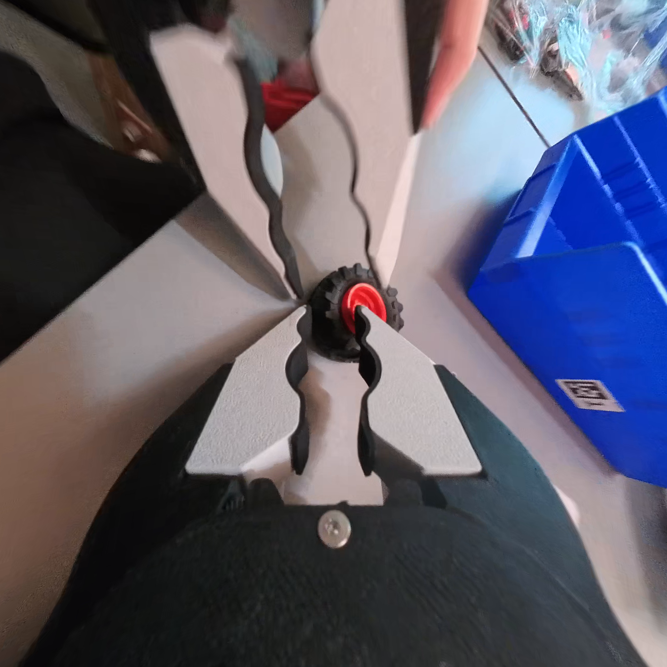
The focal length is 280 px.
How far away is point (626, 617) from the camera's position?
0.821 feet

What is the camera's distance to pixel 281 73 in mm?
795

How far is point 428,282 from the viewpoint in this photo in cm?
21.9

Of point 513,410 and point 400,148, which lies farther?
point 513,410

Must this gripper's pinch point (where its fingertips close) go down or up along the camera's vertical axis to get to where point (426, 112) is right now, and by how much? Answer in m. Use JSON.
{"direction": "up", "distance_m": 0.072}

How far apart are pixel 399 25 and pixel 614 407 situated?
0.293 metres

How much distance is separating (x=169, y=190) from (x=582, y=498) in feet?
1.453

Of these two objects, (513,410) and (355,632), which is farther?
(513,410)

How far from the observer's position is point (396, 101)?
0.284 feet

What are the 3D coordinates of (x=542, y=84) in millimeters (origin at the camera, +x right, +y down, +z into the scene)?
(289, -346, 388)

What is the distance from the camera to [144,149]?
2.245ft

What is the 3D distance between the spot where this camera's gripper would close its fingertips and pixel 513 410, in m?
0.189

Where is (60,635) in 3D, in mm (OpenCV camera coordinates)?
(-40, 45, 41)

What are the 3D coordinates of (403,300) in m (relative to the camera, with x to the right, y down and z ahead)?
(0.051, -0.024, 0.203)

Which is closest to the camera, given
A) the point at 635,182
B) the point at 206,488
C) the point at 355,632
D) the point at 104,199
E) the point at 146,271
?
the point at 355,632

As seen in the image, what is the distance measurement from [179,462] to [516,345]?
10.39 inches

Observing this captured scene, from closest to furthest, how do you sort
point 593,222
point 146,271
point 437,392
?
1. point 437,392
2. point 146,271
3. point 593,222

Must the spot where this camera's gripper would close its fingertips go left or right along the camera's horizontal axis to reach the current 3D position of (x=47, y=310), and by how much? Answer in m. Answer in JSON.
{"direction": "left", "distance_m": 0.157}

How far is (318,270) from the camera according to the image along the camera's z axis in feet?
0.577

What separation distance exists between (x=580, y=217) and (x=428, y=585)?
0.401m

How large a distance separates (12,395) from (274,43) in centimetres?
16.5

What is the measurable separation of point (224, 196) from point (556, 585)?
0.141 meters

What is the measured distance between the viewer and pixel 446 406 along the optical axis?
7.8 cm

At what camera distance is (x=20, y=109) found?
0.577ft

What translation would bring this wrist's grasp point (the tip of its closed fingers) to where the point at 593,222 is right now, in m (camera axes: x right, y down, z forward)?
(0.280, -0.106, 0.150)

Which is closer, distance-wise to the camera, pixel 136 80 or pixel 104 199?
pixel 136 80

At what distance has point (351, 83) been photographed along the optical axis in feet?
0.278
